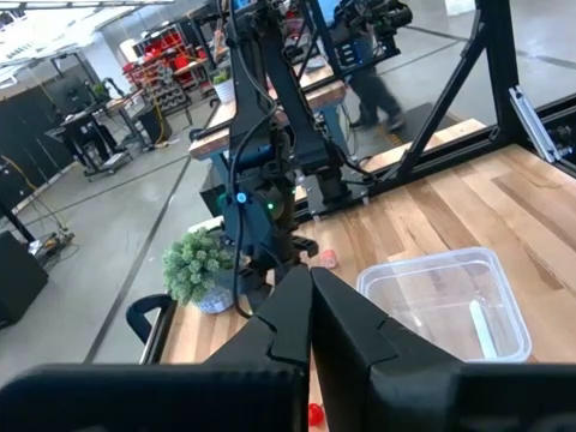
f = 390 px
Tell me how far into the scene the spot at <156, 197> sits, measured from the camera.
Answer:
3617mm.
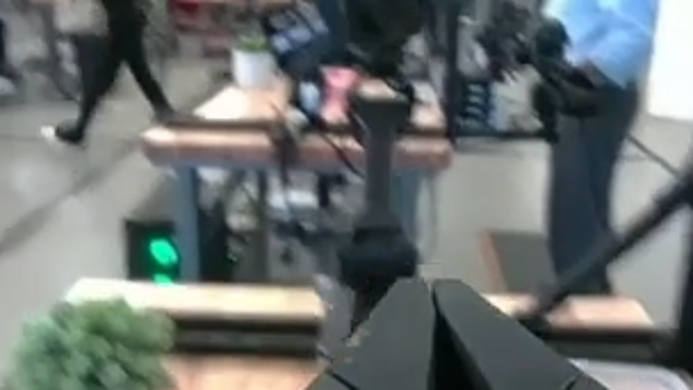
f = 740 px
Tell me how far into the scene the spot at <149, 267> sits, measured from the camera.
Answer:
2086mm.
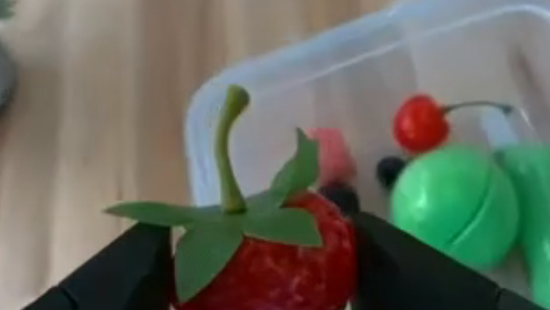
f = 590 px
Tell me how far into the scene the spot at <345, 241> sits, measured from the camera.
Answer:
98mm.
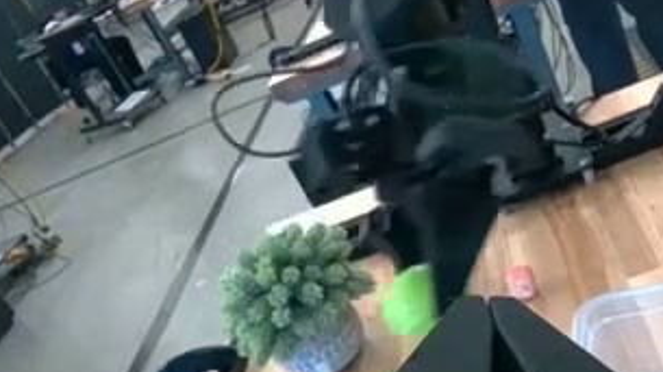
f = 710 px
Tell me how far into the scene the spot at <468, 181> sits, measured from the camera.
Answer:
449mm.
